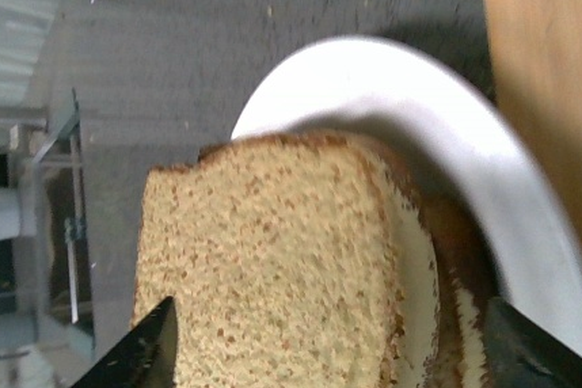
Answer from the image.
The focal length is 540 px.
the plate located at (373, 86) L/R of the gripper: Right.
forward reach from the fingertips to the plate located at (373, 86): 8.2 centimetres.
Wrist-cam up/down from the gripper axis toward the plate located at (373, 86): Up.
